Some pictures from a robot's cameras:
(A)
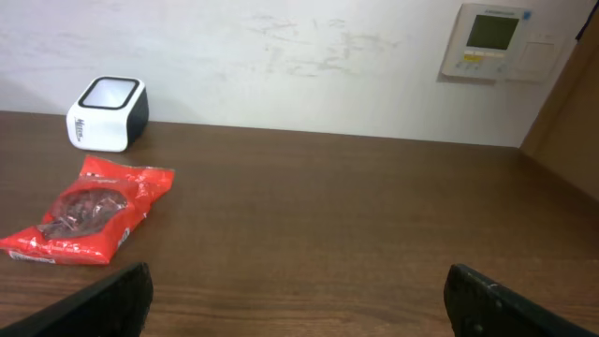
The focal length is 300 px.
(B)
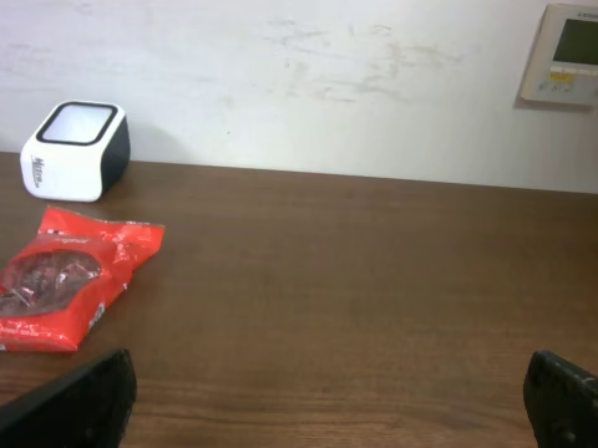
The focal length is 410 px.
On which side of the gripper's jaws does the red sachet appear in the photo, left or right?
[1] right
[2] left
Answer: 2
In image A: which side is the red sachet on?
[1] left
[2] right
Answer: 1
